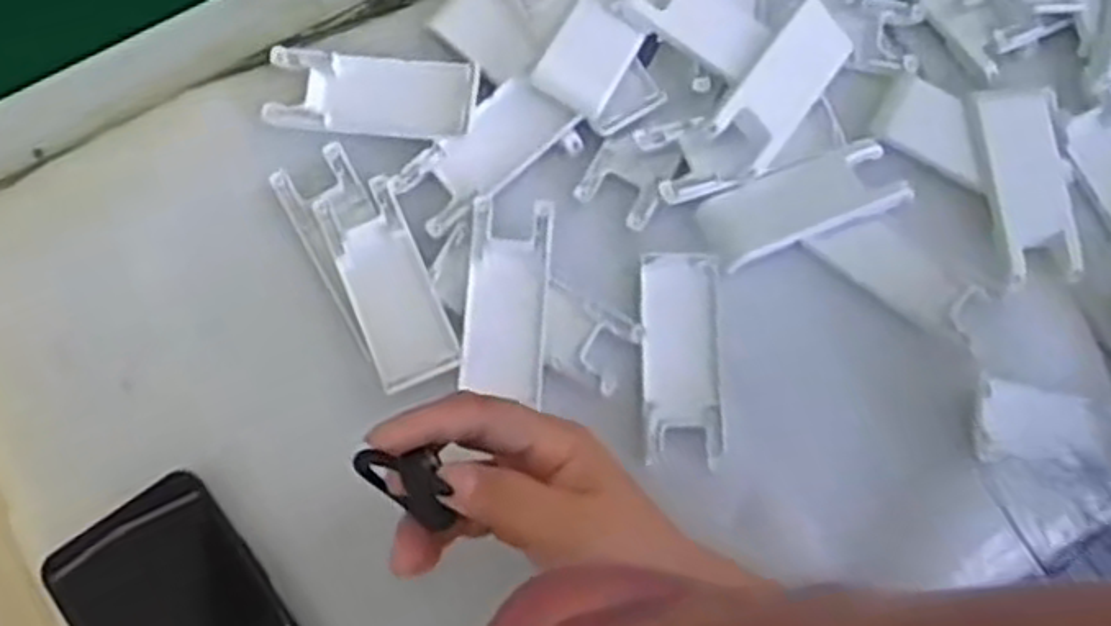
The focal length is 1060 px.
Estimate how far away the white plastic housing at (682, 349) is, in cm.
50.6
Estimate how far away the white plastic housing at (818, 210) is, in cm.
52.6
